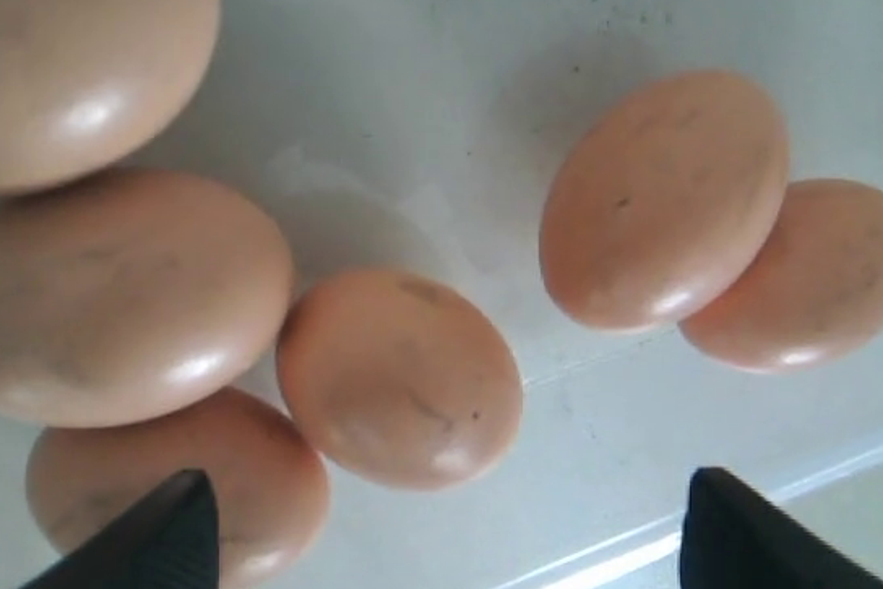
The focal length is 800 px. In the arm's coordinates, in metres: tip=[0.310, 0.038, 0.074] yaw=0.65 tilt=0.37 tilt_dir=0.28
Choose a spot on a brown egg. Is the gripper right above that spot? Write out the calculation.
Brown egg: pixel (663, 206)
Where the gripper would land: (400, 409)
Offset right in the image ≈ 0.053 m
Offset up in the image ≈ 0.032 m
Image right, in the arm's axes = (cos(yaw), sin(yaw)) = (cos(0.65), sin(0.65)) = (0.796, 0.605)
Image up, in the arm's axes = (-sin(yaw), cos(yaw)) = (-0.605, 0.796)
Move = offset right * image right + offset up * image up = 0.053 * (0.796, 0.605) + 0.032 * (-0.605, 0.796) = (0.023, 0.058) m
Target = tip + move = (0.310, 0.038) + (0.023, 0.058) = (0.333, 0.096) m
Length of the move = sqrt(0.023^2 + 0.058^2) = 0.062 m
Lined up (within 0.02 m)? 0.062 >= 0.02, so no
